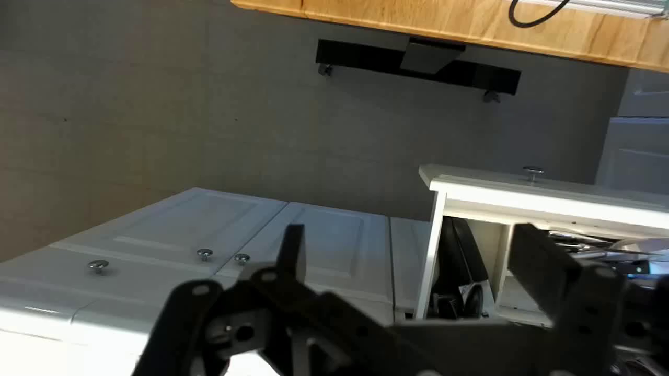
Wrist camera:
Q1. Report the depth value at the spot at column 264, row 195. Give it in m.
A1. Roughly 1.462 meters.

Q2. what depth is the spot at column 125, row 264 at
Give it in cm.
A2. The spot at column 125, row 264 sits about 72.0 centimeters away.

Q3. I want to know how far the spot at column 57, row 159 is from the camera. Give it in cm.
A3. It's roughly 155.7 centimeters from the lens.

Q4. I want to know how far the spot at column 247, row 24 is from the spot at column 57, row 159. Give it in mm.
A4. About 959 millimeters, straight-line.

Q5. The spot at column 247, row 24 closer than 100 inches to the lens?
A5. Yes.

